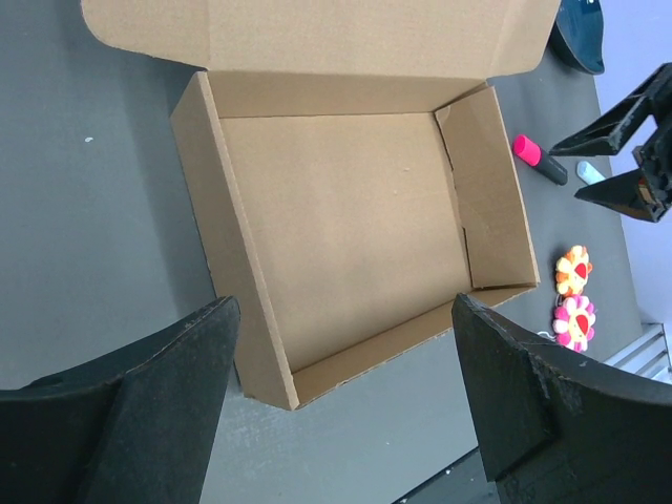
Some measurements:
Looking at the point at (x=312, y=46) and the point at (x=308, y=406), what sits nearer the lens is the point at (x=312, y=46).
Looking at the point at (x=228, y=433) and the point at (x=23, y=245), what sits nearer the lens is the point at (x=23, y=245).
Looking at the point at (x=521, y=86) and the point at (x=11, y=169), what sits nearer the lens is the point at (x=11, y=169).
Measured from the camera, the point at (x=72, y=20) is 0.23 m away.
The actual distance between the point at (x=521, y=86) and the point at (x=228, y=433) is close to 0.50 m.
